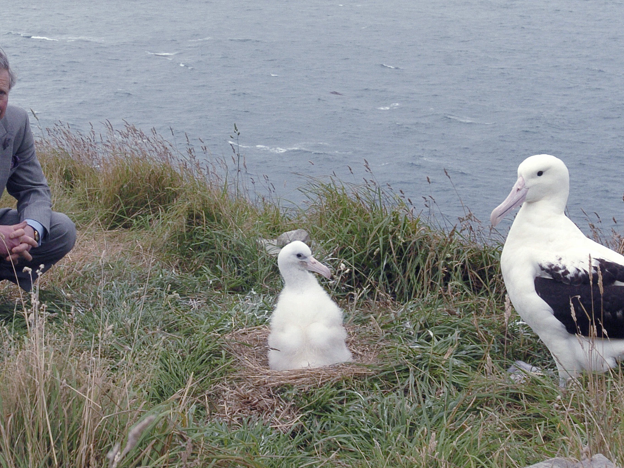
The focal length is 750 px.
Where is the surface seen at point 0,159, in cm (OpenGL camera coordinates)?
(-166, 40, -401)

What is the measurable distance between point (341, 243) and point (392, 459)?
237cm

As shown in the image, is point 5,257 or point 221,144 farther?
point 221,144

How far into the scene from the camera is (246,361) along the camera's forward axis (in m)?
3.93

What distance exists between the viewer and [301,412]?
3543mm

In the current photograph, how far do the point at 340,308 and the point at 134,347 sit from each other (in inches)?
62.3

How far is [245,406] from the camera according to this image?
3.53 m

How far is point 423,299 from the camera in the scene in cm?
469

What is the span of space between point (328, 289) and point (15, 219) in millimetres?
1980

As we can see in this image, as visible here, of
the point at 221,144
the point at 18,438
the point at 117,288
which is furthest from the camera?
the point at 221,144

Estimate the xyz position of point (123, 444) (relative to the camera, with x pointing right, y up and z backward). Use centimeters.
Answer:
(-59, -66, -237)

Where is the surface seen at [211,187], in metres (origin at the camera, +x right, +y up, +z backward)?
(-0.79, 0.37, -5.96)

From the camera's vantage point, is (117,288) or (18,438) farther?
(117,288)

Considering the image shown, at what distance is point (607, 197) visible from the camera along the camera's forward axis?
14.2 meters

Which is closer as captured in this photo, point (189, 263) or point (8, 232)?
point (8, 232)

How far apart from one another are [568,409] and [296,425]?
1.32 meters

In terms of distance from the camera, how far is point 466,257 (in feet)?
15.7

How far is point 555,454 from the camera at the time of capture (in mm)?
2644

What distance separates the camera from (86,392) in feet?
8.06

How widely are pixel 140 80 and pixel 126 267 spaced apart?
17747 millimetres

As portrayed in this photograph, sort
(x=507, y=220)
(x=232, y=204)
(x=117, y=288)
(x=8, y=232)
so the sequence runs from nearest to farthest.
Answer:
(x=8, y=232) → (x=117, y=288) → (x=232, y=204) → (x=507, y=220)

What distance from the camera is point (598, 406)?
2.60 m

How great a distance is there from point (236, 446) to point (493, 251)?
2588 millimetres
